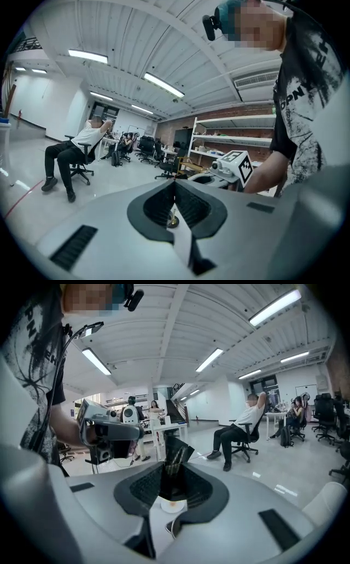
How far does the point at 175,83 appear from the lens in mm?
2293

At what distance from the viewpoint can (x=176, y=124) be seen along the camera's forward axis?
4394 mm

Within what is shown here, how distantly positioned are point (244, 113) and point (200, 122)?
4.319 ft

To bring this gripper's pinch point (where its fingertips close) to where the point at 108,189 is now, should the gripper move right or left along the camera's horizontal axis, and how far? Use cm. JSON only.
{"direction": "left", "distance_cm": 118.7}

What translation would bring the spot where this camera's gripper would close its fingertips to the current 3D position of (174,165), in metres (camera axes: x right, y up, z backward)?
(-0.011, -0.674, -2.170)

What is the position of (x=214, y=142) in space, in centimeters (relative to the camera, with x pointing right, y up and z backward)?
(125.8, -9.7, -241.9)

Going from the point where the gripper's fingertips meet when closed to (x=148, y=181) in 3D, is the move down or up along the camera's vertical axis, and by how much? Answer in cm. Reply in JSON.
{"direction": "down", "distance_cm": 103.6}

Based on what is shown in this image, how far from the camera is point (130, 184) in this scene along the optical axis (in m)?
1.583

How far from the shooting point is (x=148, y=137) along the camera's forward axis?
13.527 ft

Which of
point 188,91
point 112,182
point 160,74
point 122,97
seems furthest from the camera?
point 122,97

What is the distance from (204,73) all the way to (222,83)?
0.593 metres

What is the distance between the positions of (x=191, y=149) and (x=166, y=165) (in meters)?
0.819

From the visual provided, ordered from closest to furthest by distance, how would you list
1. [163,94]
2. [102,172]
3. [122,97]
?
[102,172], [163,94], [122,97]

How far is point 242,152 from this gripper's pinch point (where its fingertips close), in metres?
0.193

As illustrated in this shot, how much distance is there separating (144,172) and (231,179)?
2662mm

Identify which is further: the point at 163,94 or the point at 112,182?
the point at 163,94

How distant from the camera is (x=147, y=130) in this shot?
502.4cm

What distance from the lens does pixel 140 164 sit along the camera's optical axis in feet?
10.517

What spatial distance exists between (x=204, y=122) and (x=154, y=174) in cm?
223.3

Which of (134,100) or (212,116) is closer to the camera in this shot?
(212,116)

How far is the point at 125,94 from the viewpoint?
3.412 m

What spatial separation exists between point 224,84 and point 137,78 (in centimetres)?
265.2

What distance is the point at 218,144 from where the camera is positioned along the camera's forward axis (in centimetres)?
232.8

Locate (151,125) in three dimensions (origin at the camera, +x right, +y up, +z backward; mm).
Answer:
(-1476, 923, -5128)

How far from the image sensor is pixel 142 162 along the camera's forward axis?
3.457 metres

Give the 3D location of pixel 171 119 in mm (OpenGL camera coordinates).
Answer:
(-133, 1186, -4694)

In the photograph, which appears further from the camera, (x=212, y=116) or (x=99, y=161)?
(x=212, y=116)
